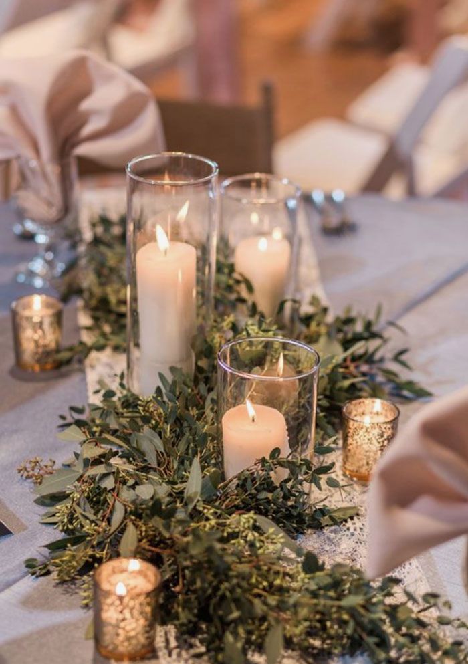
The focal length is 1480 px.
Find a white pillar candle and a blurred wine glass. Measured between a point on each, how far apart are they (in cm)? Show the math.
White pillar candle: pixel (166, 307), depth: about 161.8 cm
Blurred wine glass: pixel (46, 216), depth: about 196.5 cm
Gap in the image plane: about 21.6 cm
Depth gap = 196.5 - 161.8 = 34.7 cm
Straight-line distance = sqrt(gap in the image plane^2 + depth gap^2) = sqrt(21.6^2 + 34.7^2) = 40.9 cm
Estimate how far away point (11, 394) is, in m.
1.726
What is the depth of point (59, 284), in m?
1.994
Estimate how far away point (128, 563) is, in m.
1.337
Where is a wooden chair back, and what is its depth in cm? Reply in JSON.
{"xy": [214, 134], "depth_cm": 262.5}
